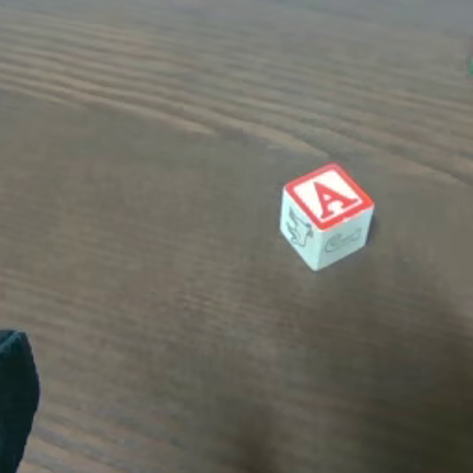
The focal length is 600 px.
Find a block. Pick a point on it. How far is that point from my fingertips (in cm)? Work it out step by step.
Where the fingertips would meet: pixel (301, 364), depth ≈ 9.5 cm
Block: pixel (329, 206), depth ≈ 26.1 cm
Forward = object depth - fingertip depth = 26.1 - 9.5 = 16.6 cm
Right of the fingertips ≈ 1.0 cm
Down from the fingertips ≈ -1.0 cm
Total distance = √(forward² + right² + down²) = √(16.6² + 1.0² + (-1.0)²) = 16.7 cm
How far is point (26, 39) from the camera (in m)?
0.380
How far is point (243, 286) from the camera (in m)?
0.264
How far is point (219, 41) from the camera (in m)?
0.394
